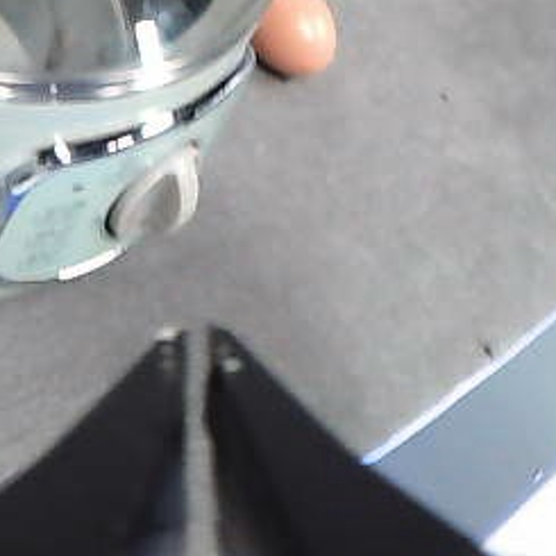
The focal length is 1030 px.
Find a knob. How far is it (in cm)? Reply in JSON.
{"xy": [159, 203], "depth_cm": 33.4}
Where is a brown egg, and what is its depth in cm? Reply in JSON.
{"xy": [296, 41], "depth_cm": 52.5}
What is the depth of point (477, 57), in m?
0.629
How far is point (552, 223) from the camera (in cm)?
56.5
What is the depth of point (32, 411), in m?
0.368
